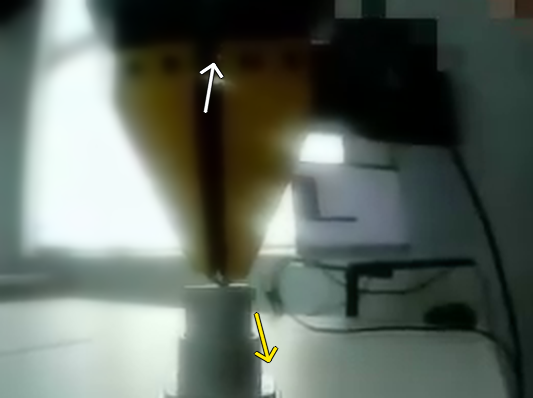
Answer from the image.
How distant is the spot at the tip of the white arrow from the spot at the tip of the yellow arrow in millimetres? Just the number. 464
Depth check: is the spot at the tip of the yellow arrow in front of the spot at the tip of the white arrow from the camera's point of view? No.
